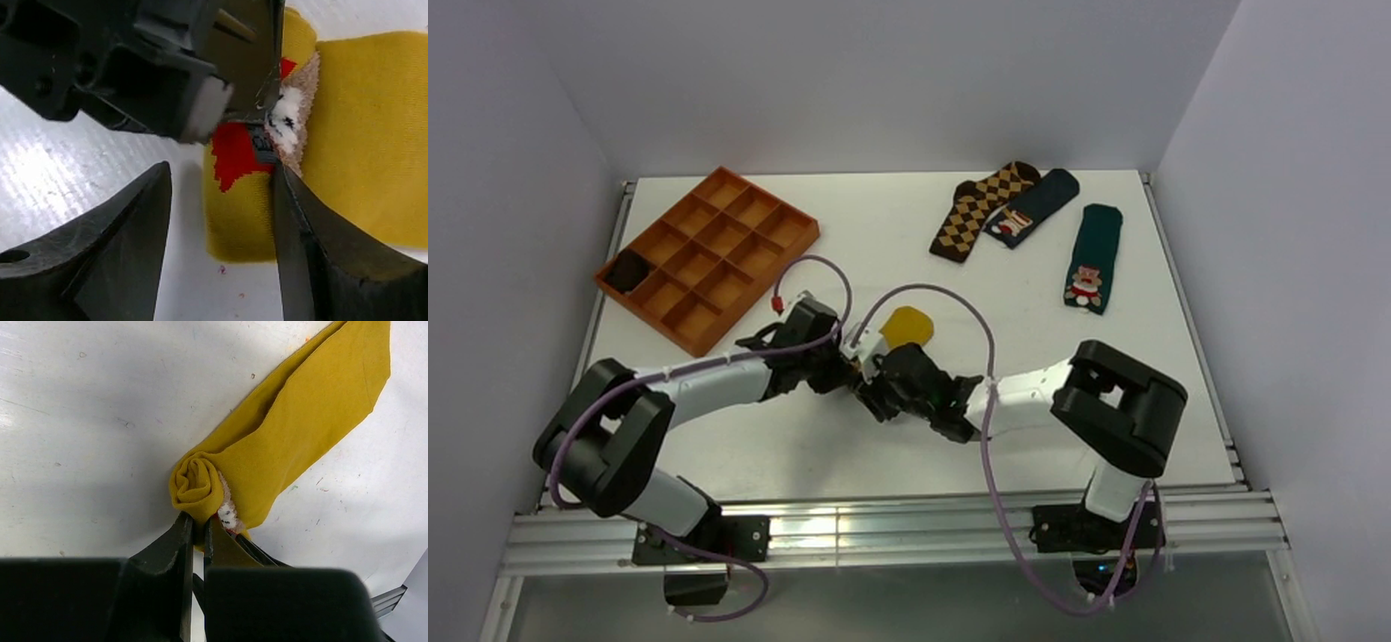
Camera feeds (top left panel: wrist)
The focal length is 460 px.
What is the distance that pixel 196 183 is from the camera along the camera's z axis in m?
0.17

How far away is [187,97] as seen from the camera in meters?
0.06

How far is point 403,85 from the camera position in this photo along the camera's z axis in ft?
0.53

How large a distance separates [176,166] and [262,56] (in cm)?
6.2

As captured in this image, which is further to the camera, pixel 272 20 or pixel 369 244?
pixel 272 20

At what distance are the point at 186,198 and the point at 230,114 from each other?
54 millimetres

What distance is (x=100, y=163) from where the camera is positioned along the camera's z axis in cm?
17.1

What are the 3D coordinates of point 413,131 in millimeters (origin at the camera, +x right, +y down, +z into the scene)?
(73, -10, 164)

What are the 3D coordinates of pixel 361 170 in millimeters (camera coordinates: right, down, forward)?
(52, 4, 161)

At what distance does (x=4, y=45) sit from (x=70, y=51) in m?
0.01

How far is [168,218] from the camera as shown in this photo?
0.15m

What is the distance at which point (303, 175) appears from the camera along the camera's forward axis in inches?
6.32

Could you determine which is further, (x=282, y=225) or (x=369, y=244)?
(x=282, y=225)

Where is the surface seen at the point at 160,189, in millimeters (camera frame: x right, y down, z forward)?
(-15, 8, 134)

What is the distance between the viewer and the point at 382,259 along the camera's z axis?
75 millimetres

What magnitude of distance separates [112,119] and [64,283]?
2.8 cm

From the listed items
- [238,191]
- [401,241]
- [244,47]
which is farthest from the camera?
[401,241]

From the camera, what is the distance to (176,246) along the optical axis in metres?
0.17

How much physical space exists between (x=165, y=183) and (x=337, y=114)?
0.07 metres

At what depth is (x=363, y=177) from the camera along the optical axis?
16.1cm

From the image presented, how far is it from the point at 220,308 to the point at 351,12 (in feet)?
0.41

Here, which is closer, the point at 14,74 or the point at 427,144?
the point at 14,74

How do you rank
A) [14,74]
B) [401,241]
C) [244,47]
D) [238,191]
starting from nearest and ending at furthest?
1. [14,74]
2. [244,47]
3. [238,191]
4. [401,241]
